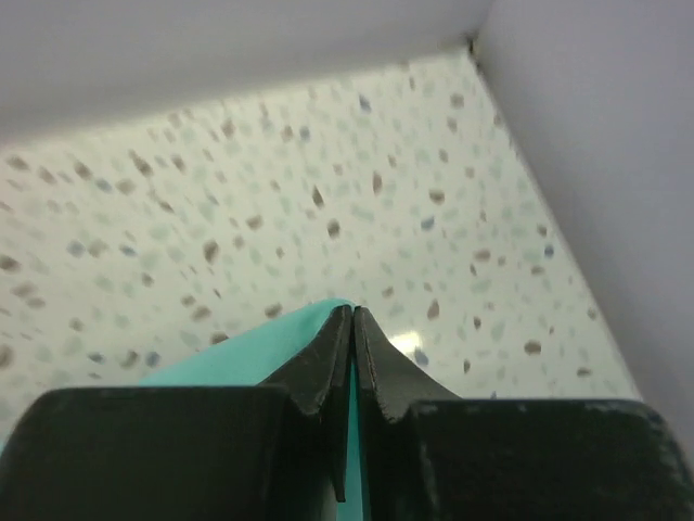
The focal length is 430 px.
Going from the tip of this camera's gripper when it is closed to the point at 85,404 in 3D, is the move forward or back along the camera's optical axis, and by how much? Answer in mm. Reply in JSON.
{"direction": "back", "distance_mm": 117}

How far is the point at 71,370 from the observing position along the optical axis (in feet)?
1.405

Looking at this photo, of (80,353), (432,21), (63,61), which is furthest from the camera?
(432,21)

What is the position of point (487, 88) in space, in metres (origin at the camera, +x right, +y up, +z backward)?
(0.181, 0.246, -0.583)

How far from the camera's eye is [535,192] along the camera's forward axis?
1.726 ft

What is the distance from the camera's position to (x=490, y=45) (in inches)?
23.91

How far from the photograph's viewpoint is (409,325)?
0.462m

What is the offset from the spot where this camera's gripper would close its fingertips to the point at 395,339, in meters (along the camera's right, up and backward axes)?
(0.044, -0.059, -0.307)

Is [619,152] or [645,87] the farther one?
[619,152]

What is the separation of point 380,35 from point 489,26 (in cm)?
16.3

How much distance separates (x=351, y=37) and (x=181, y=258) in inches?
14.00

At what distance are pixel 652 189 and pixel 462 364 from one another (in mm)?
256

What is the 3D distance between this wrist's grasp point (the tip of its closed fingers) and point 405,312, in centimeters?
32.4

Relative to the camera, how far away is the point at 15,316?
17.45 inches

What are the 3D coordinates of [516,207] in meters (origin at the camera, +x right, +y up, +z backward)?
(0.195, 0.072, -0.517)

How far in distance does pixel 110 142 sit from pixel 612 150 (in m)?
0.579

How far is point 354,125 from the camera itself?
543 millimetres

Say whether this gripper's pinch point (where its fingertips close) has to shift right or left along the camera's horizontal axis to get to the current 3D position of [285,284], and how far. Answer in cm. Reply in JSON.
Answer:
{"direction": "left", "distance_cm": 7.5}

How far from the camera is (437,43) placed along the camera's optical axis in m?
0.600

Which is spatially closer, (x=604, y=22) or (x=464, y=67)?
(x=604, y=22)

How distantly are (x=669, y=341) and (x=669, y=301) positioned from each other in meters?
0.044

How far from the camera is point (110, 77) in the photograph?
501 millimetres

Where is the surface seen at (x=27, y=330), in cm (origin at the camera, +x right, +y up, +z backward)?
(-34.2, -6.6, -43.9)

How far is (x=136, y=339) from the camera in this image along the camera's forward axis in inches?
17.40

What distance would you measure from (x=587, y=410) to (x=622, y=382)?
0.512 m

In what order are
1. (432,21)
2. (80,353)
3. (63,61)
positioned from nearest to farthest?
(80,353)
(63,61)
(432,21)

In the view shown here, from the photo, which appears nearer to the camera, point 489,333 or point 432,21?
point 489,333
